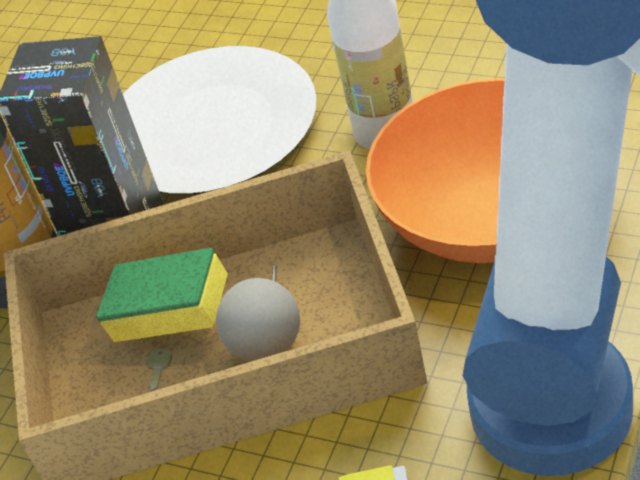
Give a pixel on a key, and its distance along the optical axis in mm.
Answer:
(158, 365), 1082 mm

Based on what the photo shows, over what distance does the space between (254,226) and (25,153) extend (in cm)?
20.0

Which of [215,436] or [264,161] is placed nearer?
[215,436]

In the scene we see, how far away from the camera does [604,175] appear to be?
77.2cm

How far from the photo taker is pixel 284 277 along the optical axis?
44.40 inches

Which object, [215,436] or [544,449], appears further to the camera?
[215,436]

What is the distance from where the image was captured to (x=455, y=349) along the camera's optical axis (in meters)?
1.045

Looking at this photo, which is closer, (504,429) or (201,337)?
(504,429)

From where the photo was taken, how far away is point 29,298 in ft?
3.656

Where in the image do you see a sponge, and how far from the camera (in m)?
(162, 295), 1.051 m

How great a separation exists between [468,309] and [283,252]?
0.175 meters

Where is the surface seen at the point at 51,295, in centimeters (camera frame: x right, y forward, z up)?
(-23.0, 114.0, -4.7)

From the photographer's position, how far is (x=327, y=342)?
975 millimetres

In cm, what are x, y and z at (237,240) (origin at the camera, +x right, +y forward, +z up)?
(-7.1, 114.6, 0.0)

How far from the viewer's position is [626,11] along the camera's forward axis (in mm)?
645

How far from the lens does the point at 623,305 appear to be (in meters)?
1.045

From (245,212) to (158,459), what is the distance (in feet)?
0.748

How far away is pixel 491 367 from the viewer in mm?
889

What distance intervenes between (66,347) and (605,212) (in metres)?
0.510
